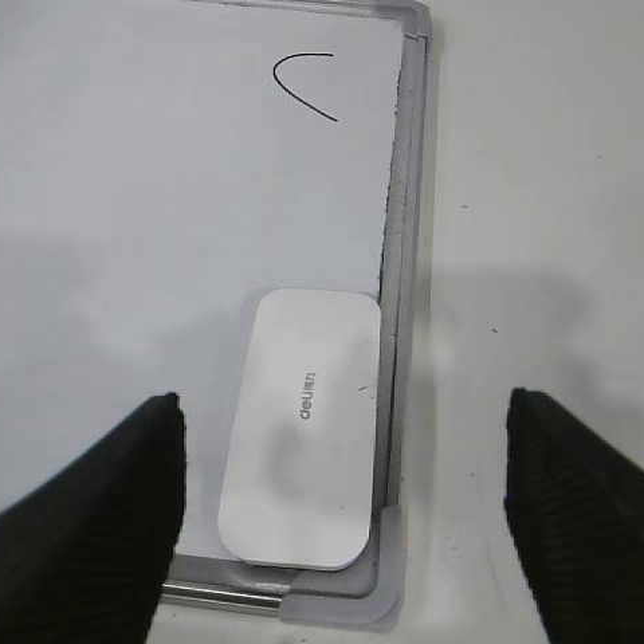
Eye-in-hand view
width (the eraser) (cm):
6.0
the eraser camera distance (cm):
27.8
the blackboard distance from lens (cm):
40.7
